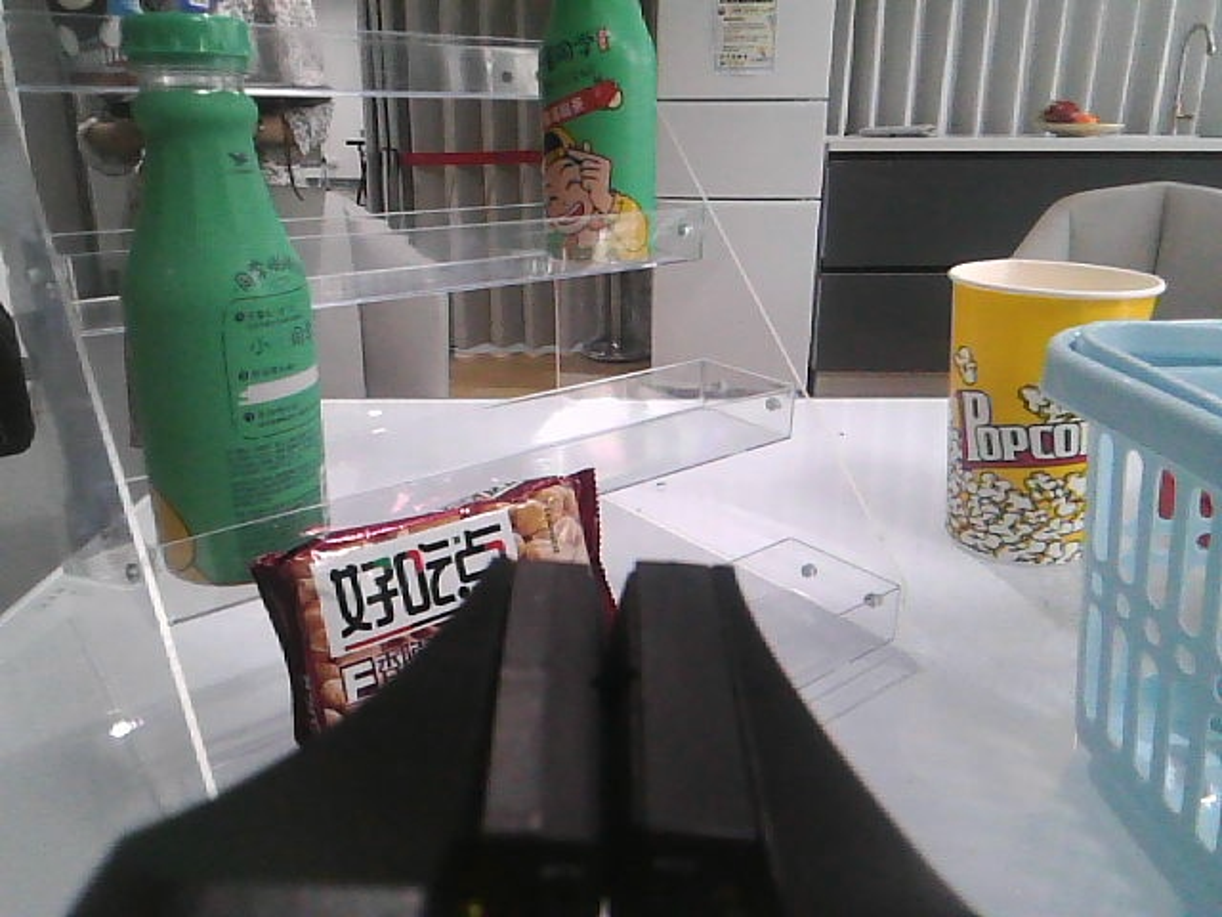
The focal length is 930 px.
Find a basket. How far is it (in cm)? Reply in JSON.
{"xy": [1142, 381], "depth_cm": 31.9}
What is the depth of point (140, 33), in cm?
31.0
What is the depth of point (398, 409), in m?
0.89
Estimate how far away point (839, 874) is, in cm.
6.7
